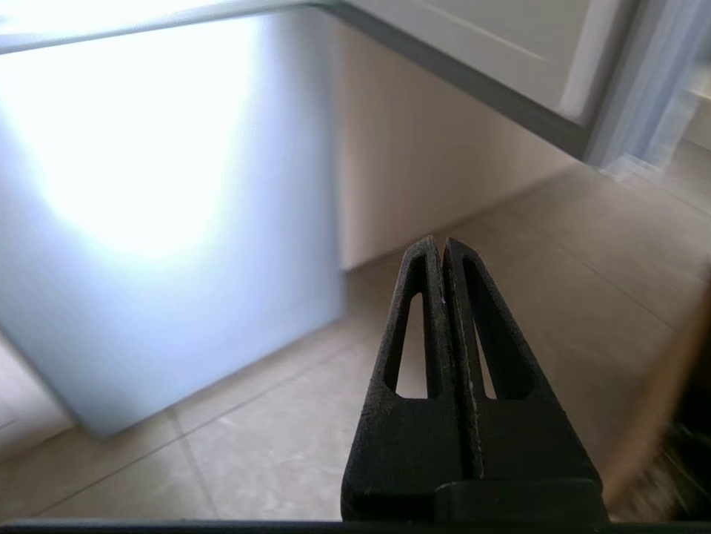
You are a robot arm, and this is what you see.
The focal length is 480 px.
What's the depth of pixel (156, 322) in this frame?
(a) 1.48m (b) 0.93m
b
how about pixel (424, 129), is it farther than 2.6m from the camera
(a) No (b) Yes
a
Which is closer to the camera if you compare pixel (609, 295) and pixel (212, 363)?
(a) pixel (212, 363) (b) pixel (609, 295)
a
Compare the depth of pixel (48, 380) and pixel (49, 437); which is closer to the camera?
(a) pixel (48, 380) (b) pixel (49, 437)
a
